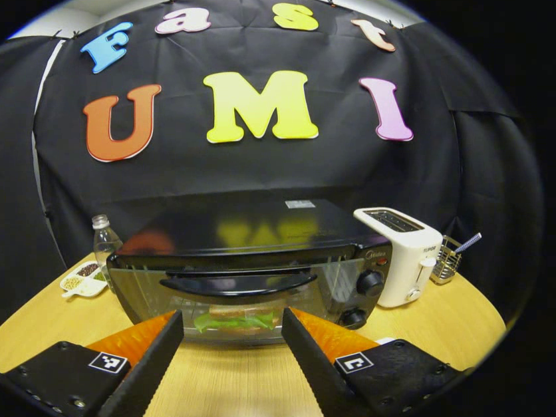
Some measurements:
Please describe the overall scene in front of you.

A black toaster oven with food inside sits on a light wooden table, with a white toaster to its right and a bottle and a small white dish to its left. Behind them hangs a black cloth decorated with colourful letters. My two gripper fingers, with orange parts and square black-and-white markers, reach in from the bottom.

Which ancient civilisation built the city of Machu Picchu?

The Inca

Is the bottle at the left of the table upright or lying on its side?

Upright

Give the depth of the sandwich at (239, 316) relative to the camera. Give it in centimetres. Answer in a sentence.

In this image, the depth of the sandwich at (239, 316) is roughly 21.5 centimetres.

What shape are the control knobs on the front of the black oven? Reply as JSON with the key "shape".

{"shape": "round"}

Which has more distance from the camera: the bottle at (104, 240) or the door handle at (237, 284)? Answer in a sentence.

Comparing the bottle at (104, 240) and the door handle at (237, 284), the more distant object is the bottle.

